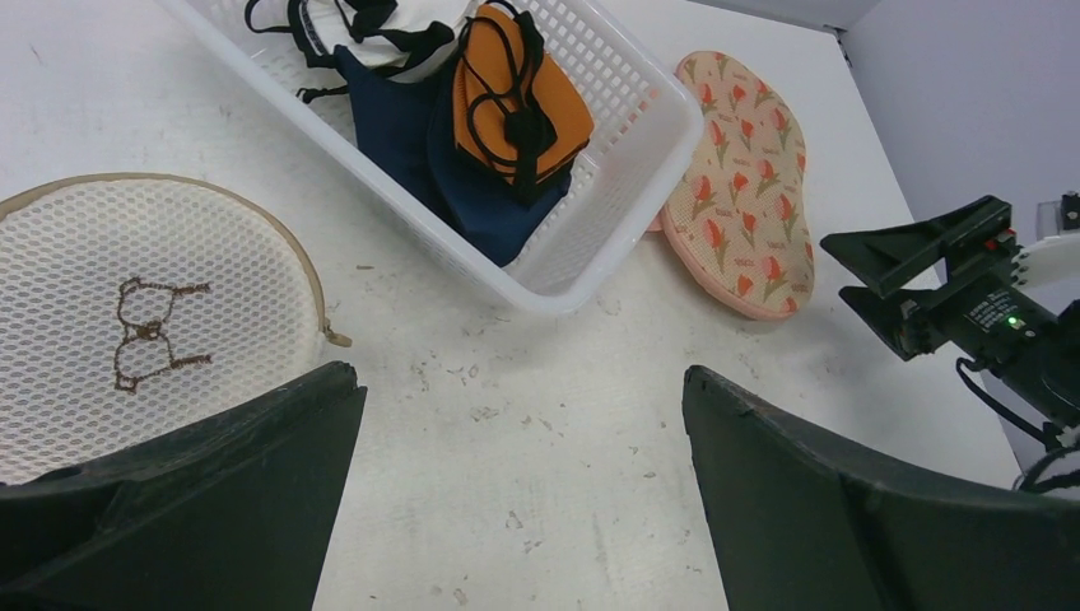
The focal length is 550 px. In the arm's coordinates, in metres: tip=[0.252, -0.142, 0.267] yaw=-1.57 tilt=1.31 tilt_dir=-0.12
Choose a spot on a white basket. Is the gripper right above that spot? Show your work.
White basket: pixel (632, 164)
Going straight down, the gripper lands at: (375, 475)
Offset right in the picture ~ 0.178 m
Offset up in the picture ~ 0.265 m
Picture right, in the arm's axes = (cos(yaw), sin(yaw)) = (cos(-1.57), sin(-1.57)) = (0.001, -1.000)
Picture up, in the arm's axes = (-sin(yaw), cos(yaw)) = (1.000, 0.001)
Move = offset right * picture right + offset up * picture up = 0.178 * (0.001, -1.000) + 0.265 * (1.000, 0.001) = (0.265, -0.178) m
Goal = tip + move = (0.252, -0.142) + (0.265, -0.178) = (0.517, -0.320) m
Length of the move = sqrt(0.265**2 + (-0.178)**2) = 0.319 m
Lined up (within 0.02 m)? 0.319 >= 0.02, so no
